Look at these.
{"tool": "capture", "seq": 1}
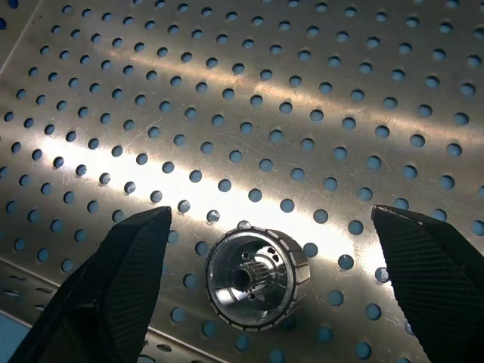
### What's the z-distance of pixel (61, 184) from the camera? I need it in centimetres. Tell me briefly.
Roughly 20.4 cm.

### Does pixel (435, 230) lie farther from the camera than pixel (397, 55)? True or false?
false

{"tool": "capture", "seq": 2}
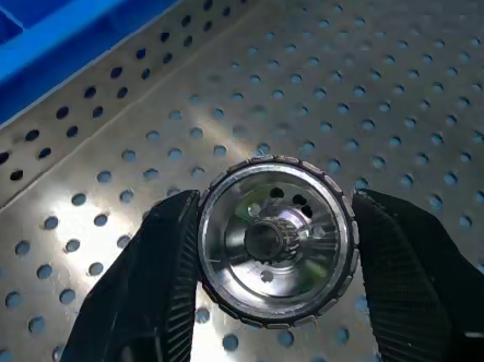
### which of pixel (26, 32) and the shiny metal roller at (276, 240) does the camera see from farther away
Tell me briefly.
Farther: pixel (26, 32)

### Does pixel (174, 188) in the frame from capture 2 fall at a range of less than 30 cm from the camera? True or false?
true

